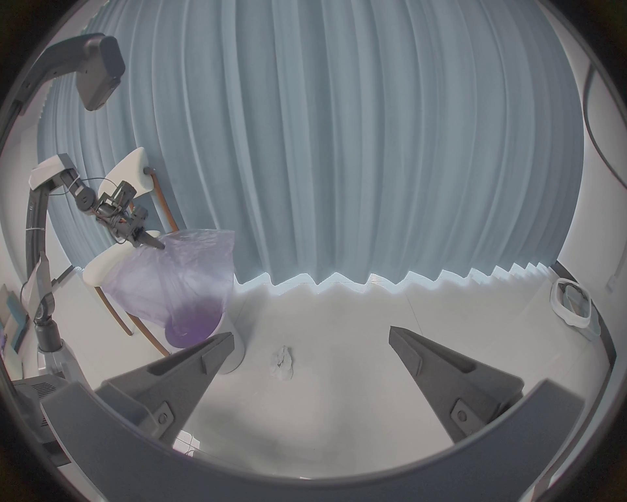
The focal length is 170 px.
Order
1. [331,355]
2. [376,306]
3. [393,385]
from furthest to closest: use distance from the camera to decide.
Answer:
[376,306]
[331,355]
[393,385]

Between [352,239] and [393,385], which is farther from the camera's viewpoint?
[352,239]

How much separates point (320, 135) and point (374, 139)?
180 mm

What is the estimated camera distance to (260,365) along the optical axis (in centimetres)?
53.1

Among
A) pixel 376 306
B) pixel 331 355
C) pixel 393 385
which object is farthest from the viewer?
pixel 376 306

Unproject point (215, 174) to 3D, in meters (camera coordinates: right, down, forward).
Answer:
(-0.390, -0.307, 0.582)

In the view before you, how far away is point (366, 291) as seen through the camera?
797 mm

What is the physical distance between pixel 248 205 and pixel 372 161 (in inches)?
21.35

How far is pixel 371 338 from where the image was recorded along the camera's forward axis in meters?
0.588

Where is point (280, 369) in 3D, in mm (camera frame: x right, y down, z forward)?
(-103, 377, 471)

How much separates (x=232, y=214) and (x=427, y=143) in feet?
2.698

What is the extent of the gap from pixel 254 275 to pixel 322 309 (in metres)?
0.424

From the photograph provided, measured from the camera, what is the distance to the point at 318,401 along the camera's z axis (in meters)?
0.420

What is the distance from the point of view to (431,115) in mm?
402

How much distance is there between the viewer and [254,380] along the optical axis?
484mm

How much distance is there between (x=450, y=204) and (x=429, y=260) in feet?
0.976

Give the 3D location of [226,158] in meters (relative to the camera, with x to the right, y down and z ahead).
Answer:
(-0.346, -0.369, 0.578)

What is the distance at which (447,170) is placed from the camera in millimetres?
506

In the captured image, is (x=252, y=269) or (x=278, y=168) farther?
(x=252, y=269)

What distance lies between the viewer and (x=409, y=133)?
1.493 ft

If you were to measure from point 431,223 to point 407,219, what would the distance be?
0.138 metres

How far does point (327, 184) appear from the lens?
1.996 feet

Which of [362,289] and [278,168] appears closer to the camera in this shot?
[278,168]
